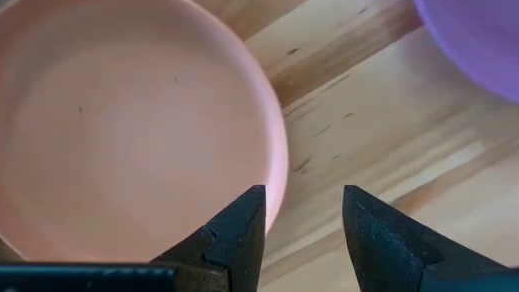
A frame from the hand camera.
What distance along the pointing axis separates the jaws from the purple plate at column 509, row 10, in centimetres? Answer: 9.3cm
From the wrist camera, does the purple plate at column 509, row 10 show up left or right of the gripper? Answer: right
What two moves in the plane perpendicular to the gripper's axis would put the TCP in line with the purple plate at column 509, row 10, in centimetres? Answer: 11.5cm to the right, 6.4cm up
